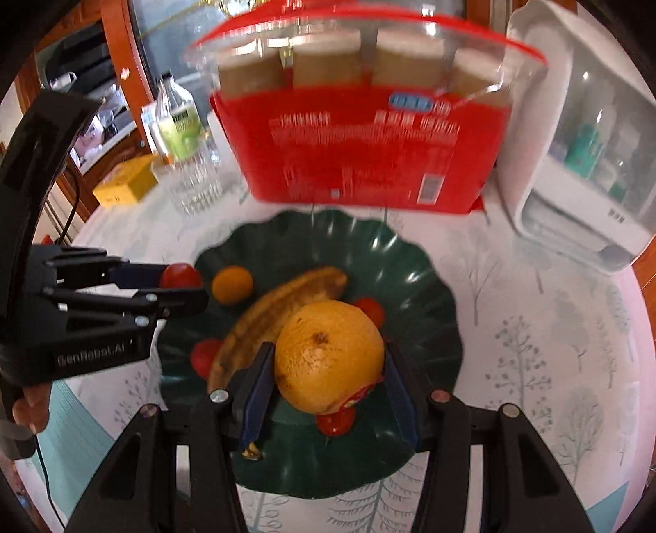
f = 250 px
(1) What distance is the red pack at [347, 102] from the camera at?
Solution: 16.1 centimetres
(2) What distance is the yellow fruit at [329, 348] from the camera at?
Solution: 9.7 centimetres
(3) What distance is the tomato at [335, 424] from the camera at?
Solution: 13.6 centimetres
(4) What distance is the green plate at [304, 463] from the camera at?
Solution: 13.3 centimetres
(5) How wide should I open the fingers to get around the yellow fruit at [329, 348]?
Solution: 5.1 centimetres
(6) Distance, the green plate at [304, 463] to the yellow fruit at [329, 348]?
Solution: 10.2 centimetres
